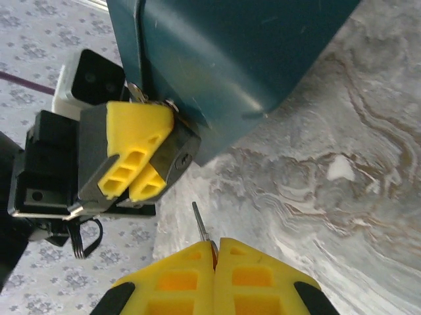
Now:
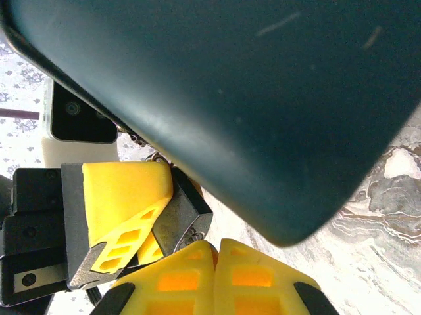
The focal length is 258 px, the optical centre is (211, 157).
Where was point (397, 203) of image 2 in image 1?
[336, 201]
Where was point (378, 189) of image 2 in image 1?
[322, 190]
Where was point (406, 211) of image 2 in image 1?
[342, 208]
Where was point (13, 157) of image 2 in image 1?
out of view
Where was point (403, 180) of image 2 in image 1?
[341, 181]
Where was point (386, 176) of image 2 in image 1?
[328, 178]
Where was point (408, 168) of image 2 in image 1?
[345, 172]
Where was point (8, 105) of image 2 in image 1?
out of view
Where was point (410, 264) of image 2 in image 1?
[342, 253]
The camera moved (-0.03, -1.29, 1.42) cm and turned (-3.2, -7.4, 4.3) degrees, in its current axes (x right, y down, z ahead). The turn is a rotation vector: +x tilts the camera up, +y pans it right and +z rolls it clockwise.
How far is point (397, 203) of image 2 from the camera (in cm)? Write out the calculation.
Same point in image 1: (336, 201)
Lens distortion: small
Corrected for the turn = (336, 201) rotated by (3.2, 7.4, -4.3) degrees = (382, 178)
Parallax in y = 178 - 203 = -25 px
Pixels from centre = 178 - 157 = 21 px
Depth = (focal length * move down - pixels from centre * move ahead) / parallax = (258 * (-1.29) - 21 * 1.42) / (-25) = (-332.82 - 29.82) / (-25) = -362.64 / (-25) = 14.5 cm
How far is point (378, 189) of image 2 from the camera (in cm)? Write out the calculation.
Same point in image 1: (322, 190)
Lens distortion: small
Corrected for the turn = (322, 190) rotated by (3.2, 7.4, -4.3) degrees = (365, 167)
Parallax in y = 167 - 189 = -22 px
Pixels from centre = 167 - 157 = 10 px
Depth = (focal length * move down - pixels from centre * move ahead) / parallax = (258 * (-1.29) - 10 * 1.42) / (-22) = (-332.82 - 14.2) / (-22) = -347.02 / (-22) = 15.8 cm
